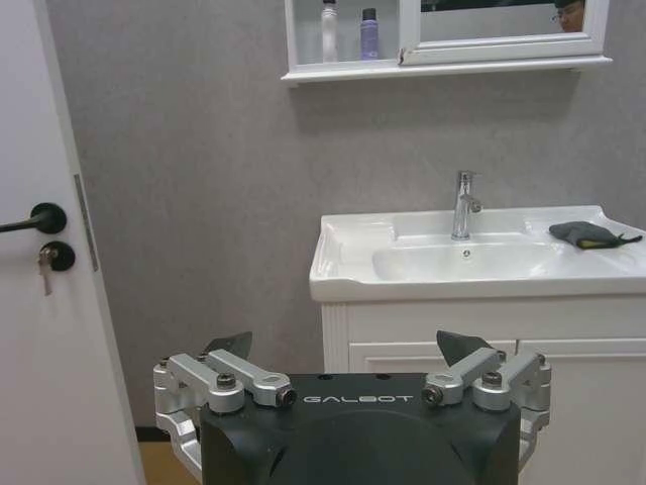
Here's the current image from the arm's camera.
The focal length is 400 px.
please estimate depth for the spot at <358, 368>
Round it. About 0.80m from the camera.
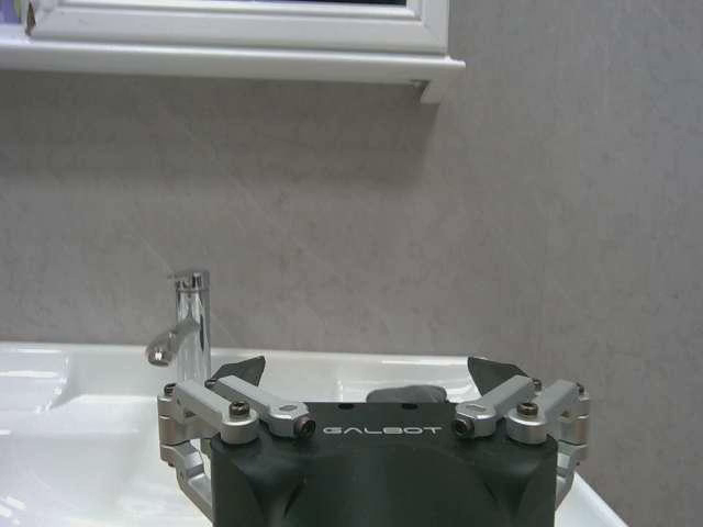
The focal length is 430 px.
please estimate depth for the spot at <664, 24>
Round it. About 0.59m from the camera.
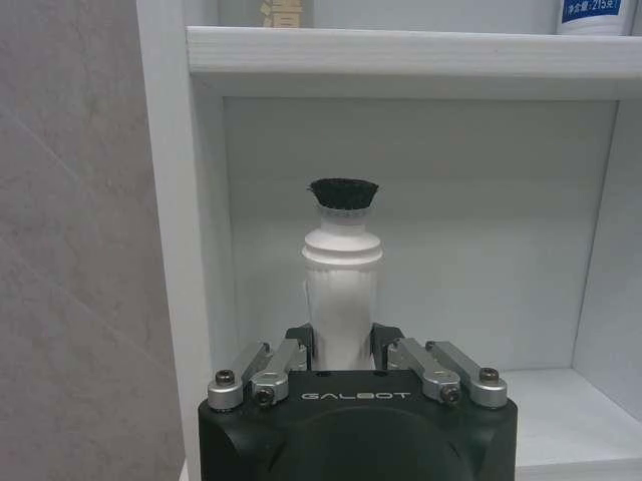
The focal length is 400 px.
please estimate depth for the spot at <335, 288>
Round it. About 0.18m from the camera.
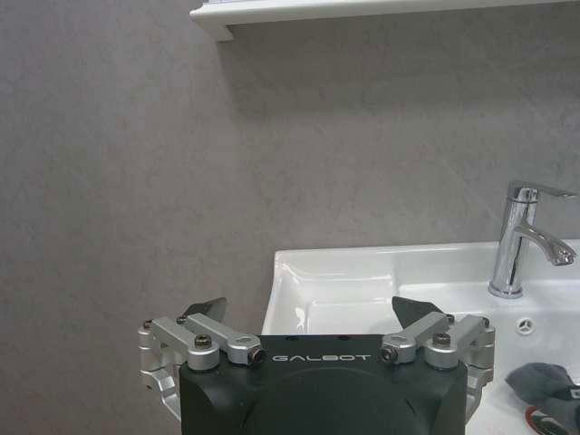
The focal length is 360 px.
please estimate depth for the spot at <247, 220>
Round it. About 0.65m from the camera.
